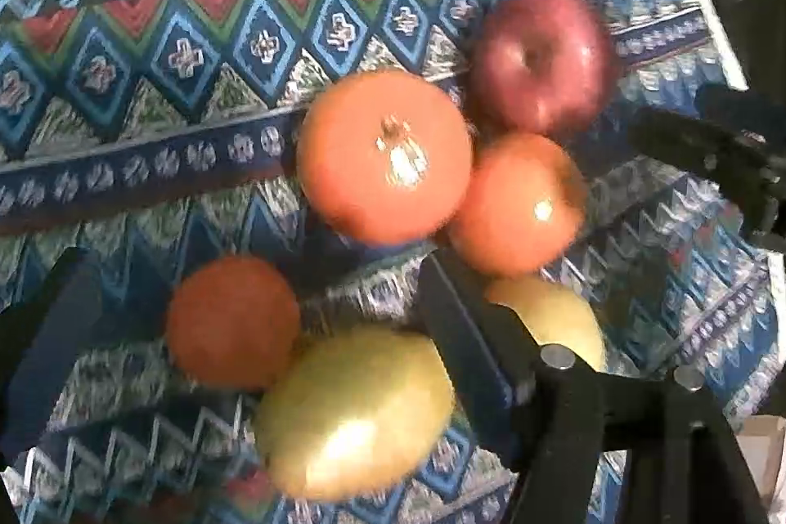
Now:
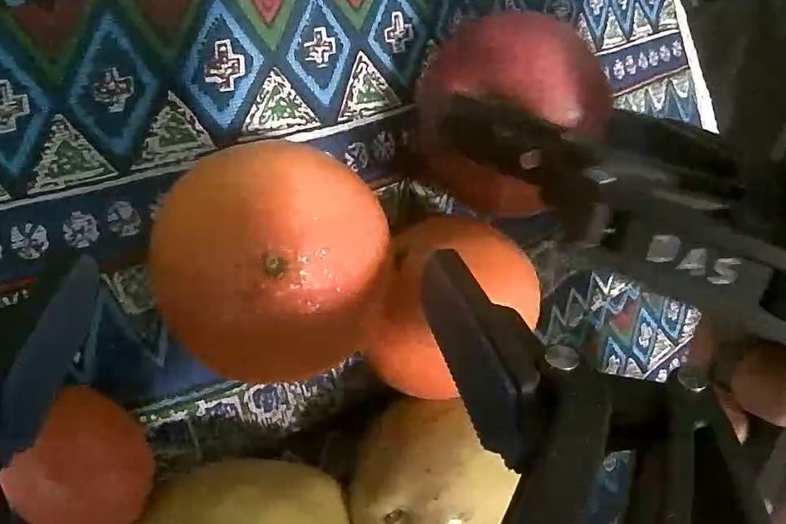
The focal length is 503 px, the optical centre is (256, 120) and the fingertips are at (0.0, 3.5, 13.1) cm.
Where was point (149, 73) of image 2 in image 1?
[290, 36]
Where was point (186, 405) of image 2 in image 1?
[316, 293]
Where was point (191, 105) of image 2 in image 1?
[319, 60]
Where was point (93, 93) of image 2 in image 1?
[250, 49]
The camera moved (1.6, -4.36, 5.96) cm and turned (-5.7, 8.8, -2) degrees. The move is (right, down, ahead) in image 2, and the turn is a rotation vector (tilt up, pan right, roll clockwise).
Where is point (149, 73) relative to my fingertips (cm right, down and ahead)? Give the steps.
Match in image 1: (290, 36)
Lens distortion: small
Without the rotation = (290, 36) rotated by (5.7, -8.8, 2) degrees = (216, -17)
Parallax in y = -17 − 73 = -90 px
Pixels from centre = -17 − 120 = -137 px
Depth = (focal length × move down − pixels from centre × move ahead) / parallax = (503 × (-4.36) − (-137) × 5.96) / (-90) = (-2193.08 − (-816.52)) / (-90) = -1376.56 / (-90) = 15.3 cm
Right of the camera = (x − centre x) × depth / focal length = (149 − 256) × 15.3 / 503 = -3.3 cm
Down from the camera = (y − centre y) × depth / focal length = (73 − 120) × 15.3 / 503 = -1.4 cm
Offset = (right, down, depth) − fingertips = (-3.3, -1.4, 15.3) − (0.0, 3.5, 13.1) = (-3.3, -4.9, 2.2) cm
If I closed now, would that point be between the fingertips? no
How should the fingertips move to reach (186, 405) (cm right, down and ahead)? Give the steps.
Match in image 1: (316, 293)
Lens distortion: too large to triangulate
Estimated depth ≈ 14.9 cm
Right of the camera ≈ -2.4 cm
Down from the camera ≈ 9.6 cm
Offset = (right, down, depth) − fingertips = (-2.4, 9.6, 14.9) − (0.0, 3.5, 13.1) = (-2.4, 6.1, 1.8) cm
If I closed now, would that point be between the fingertips? no
